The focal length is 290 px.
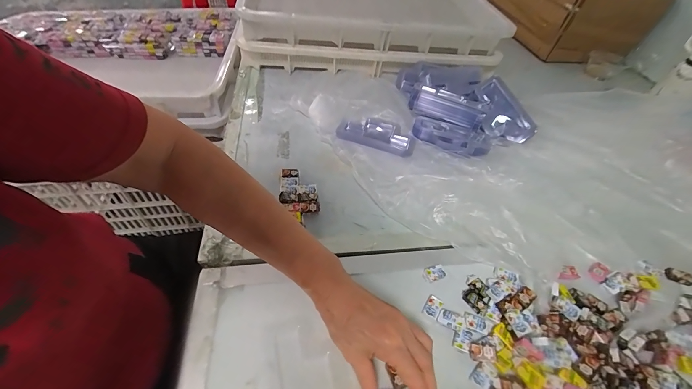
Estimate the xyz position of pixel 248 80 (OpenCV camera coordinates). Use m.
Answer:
(-0.217, -0.253, 0.650)

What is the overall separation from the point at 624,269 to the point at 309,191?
451 mm

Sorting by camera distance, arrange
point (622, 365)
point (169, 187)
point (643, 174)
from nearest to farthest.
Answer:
point (169, 187), point (622, 365), point (643, 174)

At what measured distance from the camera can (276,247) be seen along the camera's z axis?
284mm

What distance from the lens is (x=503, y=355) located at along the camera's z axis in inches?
12.48

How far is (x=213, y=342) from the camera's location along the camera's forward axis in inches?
12.07

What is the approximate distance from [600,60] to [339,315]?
1.051 metres

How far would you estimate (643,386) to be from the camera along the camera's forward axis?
0.984 feet

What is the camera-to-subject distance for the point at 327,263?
0.293m

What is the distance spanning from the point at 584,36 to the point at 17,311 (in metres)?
1.142

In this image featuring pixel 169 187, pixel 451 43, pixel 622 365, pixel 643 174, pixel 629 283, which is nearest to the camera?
pixel 169 187

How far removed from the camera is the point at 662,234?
0.393 m

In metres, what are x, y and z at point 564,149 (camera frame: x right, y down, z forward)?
(0.379, -0.077, 0.506)

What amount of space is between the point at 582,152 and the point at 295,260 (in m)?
0.503

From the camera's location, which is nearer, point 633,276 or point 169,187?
point 169,187

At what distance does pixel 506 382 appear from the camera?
0.302m

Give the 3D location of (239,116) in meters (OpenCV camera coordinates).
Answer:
(-0.208, -0.154, 0.574)

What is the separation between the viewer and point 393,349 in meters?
0.255

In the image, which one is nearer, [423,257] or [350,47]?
[423,257]

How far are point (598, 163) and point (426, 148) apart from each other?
26.6 cm

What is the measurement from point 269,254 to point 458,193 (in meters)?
0.264

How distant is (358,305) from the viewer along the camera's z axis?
0.274 metres
